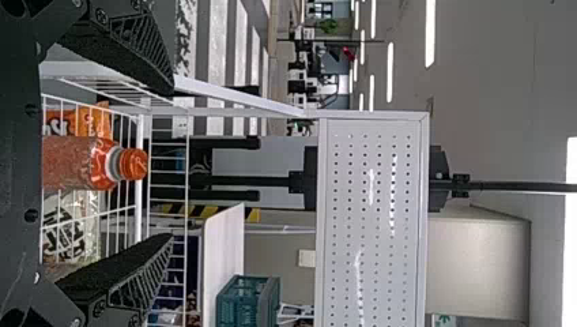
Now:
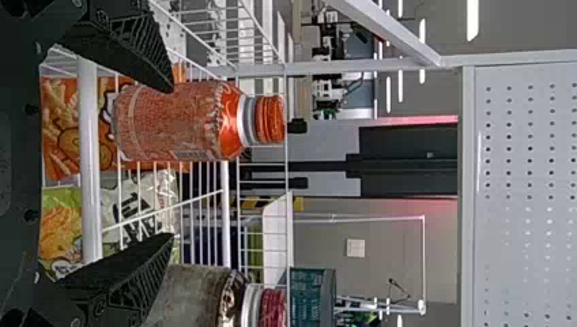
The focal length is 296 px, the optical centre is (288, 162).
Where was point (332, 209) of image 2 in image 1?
[285, 220]
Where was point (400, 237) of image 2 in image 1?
hidden
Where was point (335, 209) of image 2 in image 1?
[287, 220]
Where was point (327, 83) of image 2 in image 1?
[302, 97]
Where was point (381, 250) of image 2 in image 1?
hidden
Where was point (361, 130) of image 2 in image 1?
[306, 149]
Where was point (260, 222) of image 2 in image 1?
[204, 232]
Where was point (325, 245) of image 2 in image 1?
[279, 255]
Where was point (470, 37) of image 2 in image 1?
[427, 64]
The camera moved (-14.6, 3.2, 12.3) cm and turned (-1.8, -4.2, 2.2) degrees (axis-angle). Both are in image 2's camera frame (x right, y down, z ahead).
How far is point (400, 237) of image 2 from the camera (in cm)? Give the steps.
Same point in image 1: hidden, so can't triangulate
Depth ~ 197.4 cm
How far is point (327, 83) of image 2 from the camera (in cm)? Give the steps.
Same point in image 1: (302, 97)
Lens distortion: small
Without the rotation = (302, 97) rotated by (1.8, 4.2, -2.2) degrees = (321, 86)
Parallax in x = 321 - 327 = -6 px, too small to triangulate
Depth ~ 852.4 cm
